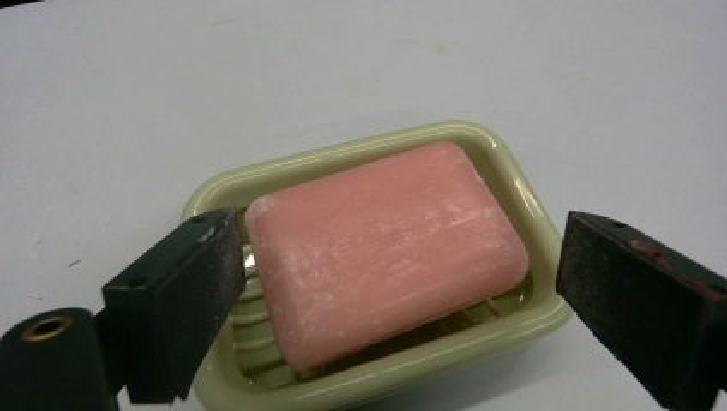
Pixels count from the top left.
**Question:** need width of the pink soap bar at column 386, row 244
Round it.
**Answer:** 5 cm

